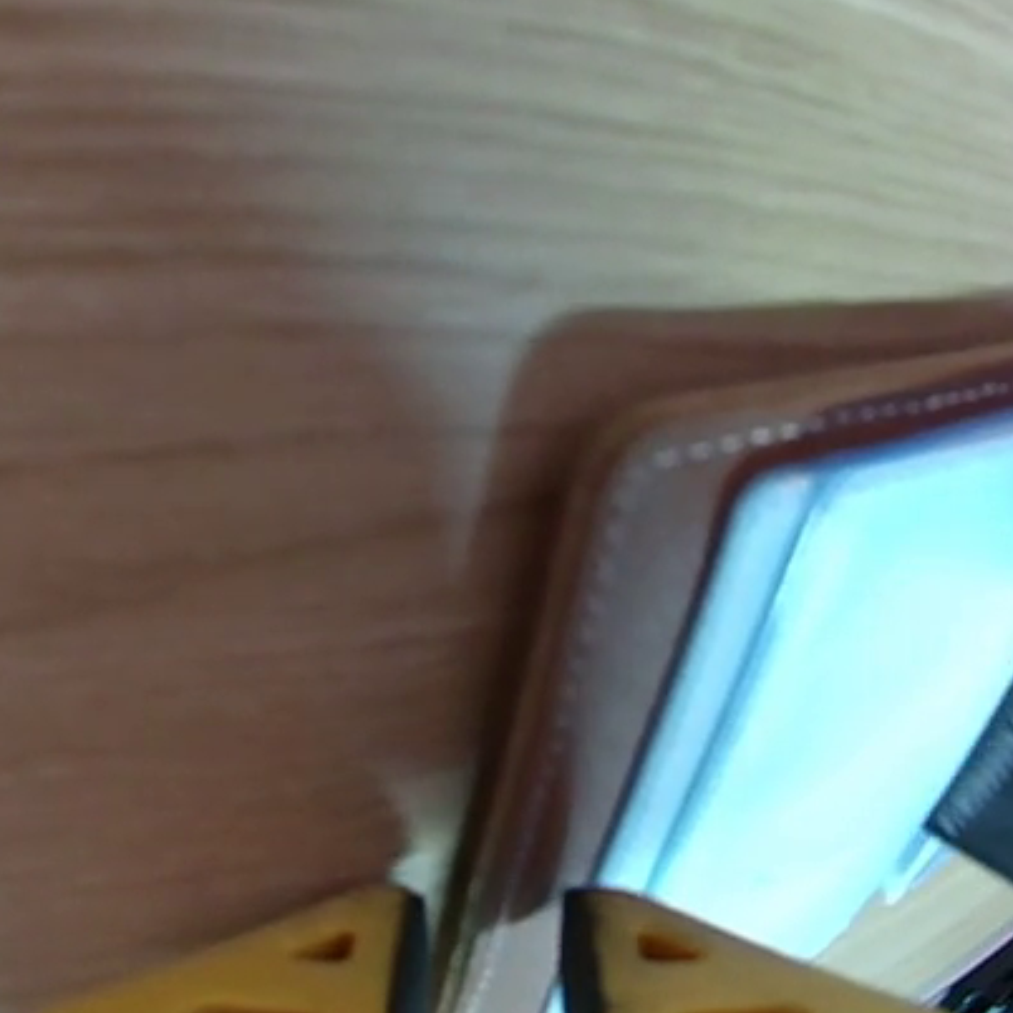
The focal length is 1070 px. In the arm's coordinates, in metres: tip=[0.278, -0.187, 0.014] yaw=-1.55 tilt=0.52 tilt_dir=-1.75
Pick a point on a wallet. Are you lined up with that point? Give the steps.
Wallet: pixel (812, 565)
Where the gripper would land: (497, 918)
Error right in the picture ≈ 0.028 m
Error up in the picture ≈ 0.034 m
Picture right, in the arm's axes = (cos(yaw), sin(yaw)) = (cos(-1.55), sin(-1.55)) = (0.021, -1.000)
Picture up, in the arm's axes = (-sin(yaw), cos(yaw)) = (1.000, 0.021)
Move = error right · picture right + error up · picture up = 0.028 · (0.021, -1.000) + 0.034 · (1.000, 0.021) = (0.035, -0.027) m
Target = tip + move = (0.278, -0.187) + (0.035, -0.027) = (0.313, -0.214) m
Length of the move = √(0.035² + (-0.027)²) = 0.044 m
Lined up (within 0.02 m)? 0.044 ≥ 0.02, so no
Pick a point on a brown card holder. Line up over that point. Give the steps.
Brown card holder: pixel (890, 369)
Where the gripper would land: (497, 918)
Error right in the picture ≈ 0.040 m
Error up in the picture ≈ 0.046 m
Picture right, in the arm's axes = (cos(yaw), sin(yaw)) = (cos(-1.55), sin(-1.55)) = (0.021, -1.000)
Picture up, in the arm's axes = (-sin(yaw), cos(yaw)) = (1.000, 0.021)
Move = error right · picture right + error up · picture up = 0.040 · (0.021, -1.000) + 0.046 · (1.000, 0.021) = (0.047, -0.039) m
Target = tip + move = (0.278, -0.187) + (0.047, -0.039) = (0.325, -0.226) m
Length of the move = √(0.047² + (-0.039)²) = 0.061 m
Lined up to begin with (within 0.02 m)? 0.061 ≥ 0.02, so no
